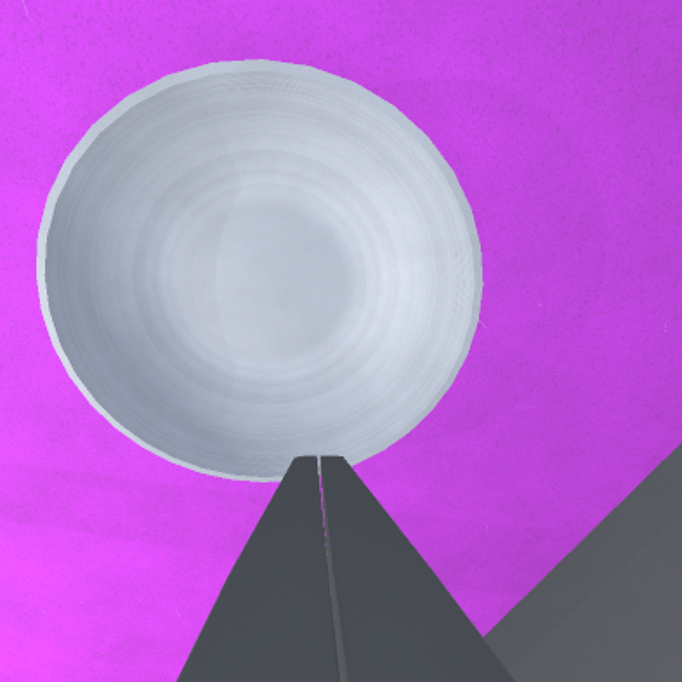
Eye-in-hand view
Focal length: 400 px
Out of pixel (89, 427) and the bowl at (259, 269), which one is the farther away? Answer in a sentence.
Answer:
Comparing the bowl at (259, 269) and pixel (89, 427), the more distant object is pixel (89, 427).
From the bowl at (259, 269), how far is pixel (349, 412)? Answer in a sentence.
Answer:
The actual distance between the bowl at (259, 269) and pixel (349, 412) is close to 8.0 cm.
depth from camera for pixel (589, 59)
Answer in a sentence.
Answer:
Pixel (589, 59) is at a depth of 16.3 cm.
Which one is less deep in the scene, pixel (167, 457) or pixel (530, 347)? Answer in a sentence.
Answer:
Depth-wise, of pixel (167, 457) and pixel (530, 347), the nearer is pixel (167, 457).
